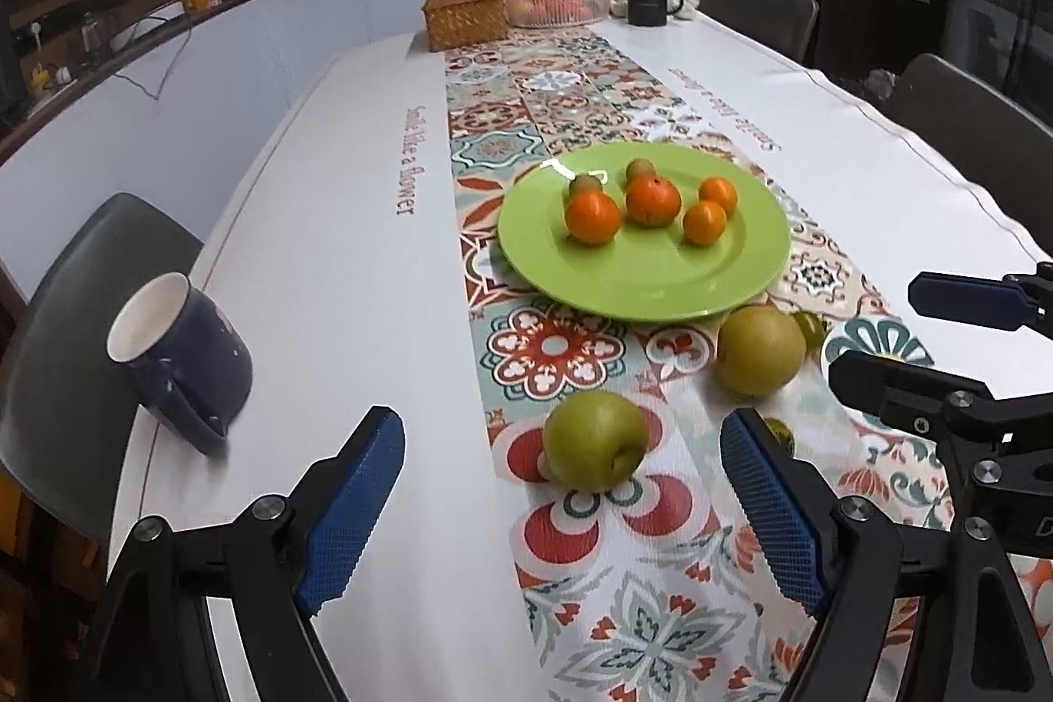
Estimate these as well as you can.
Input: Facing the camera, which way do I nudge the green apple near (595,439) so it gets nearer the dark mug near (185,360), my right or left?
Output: Right.
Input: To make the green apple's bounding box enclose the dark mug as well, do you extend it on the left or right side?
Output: Left.
